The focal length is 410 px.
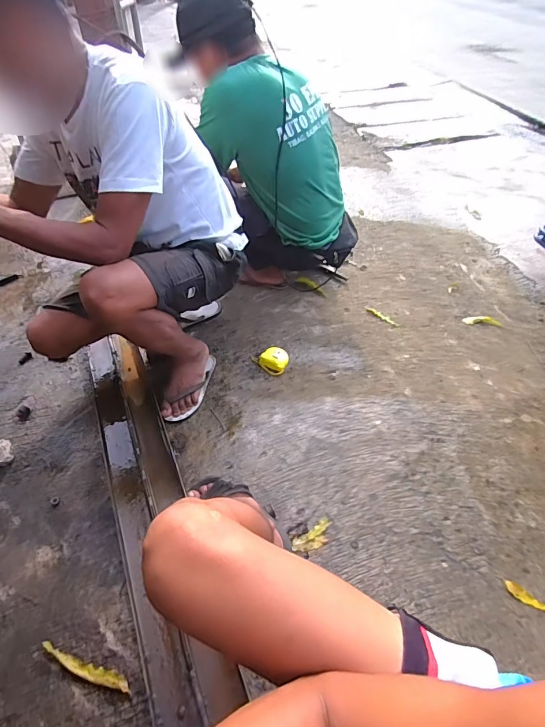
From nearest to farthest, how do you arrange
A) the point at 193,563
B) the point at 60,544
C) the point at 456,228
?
1. the point at 193,563
2. the point at 60,544
3. the point at 456,228

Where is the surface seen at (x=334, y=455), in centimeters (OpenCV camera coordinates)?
(16.2, 24.1, 106.3)

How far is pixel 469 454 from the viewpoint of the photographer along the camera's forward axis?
115.0 centimetres

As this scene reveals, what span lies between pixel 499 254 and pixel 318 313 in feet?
3.880

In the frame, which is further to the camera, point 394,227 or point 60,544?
point 394,227

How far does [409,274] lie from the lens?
5.913 ft

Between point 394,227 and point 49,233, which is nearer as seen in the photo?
point 49,233

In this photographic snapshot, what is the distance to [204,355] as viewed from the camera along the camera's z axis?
111.5cm

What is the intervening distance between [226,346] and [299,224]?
438 millimetres

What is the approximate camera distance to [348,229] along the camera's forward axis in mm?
1397

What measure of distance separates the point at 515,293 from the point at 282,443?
146.5 centimetres

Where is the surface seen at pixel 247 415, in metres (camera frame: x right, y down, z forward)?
(-0.067, 0.139, 1.092)

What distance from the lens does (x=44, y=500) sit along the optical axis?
2.954 ft

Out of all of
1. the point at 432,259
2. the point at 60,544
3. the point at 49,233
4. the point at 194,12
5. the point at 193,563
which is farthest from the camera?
the point at 432,259

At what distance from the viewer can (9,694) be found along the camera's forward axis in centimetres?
67.2

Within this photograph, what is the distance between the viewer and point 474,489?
3.498 ft

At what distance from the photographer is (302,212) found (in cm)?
121.2

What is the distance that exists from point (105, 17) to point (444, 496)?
2181 millimetres

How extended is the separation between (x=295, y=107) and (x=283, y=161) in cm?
14.1

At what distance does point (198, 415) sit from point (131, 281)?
1.489ft

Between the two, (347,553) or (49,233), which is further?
(347,553)

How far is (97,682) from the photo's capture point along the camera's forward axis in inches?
27.26

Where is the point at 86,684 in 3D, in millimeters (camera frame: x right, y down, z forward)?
(-316, 545, 693)
